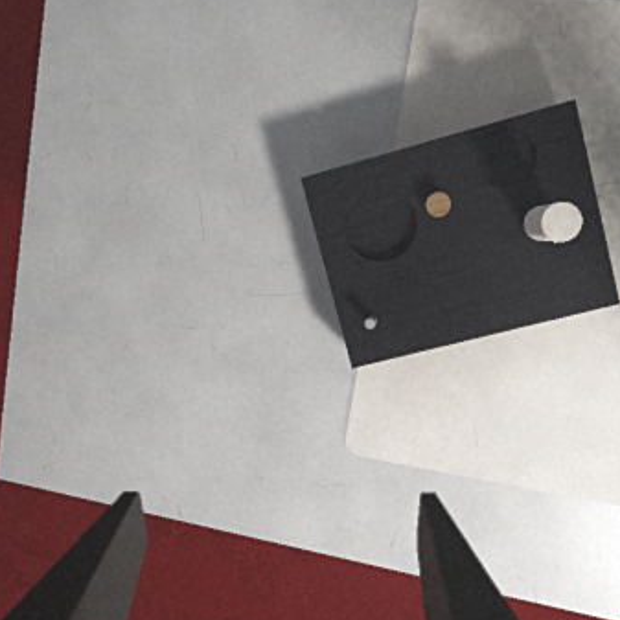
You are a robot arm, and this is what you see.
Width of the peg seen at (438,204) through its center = 17 millimeters
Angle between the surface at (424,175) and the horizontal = 0 deg
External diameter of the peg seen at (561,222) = 24 millimeters
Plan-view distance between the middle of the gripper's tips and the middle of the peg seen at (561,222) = 131 millimeters
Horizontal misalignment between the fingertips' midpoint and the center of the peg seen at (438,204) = 87 millimeters
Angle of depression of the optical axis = 78 deg
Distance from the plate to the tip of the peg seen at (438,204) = 12 millimeters
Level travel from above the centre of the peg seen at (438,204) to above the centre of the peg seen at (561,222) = 74 millimeters
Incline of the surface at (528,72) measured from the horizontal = 0 deg
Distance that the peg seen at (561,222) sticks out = 66 millimeters
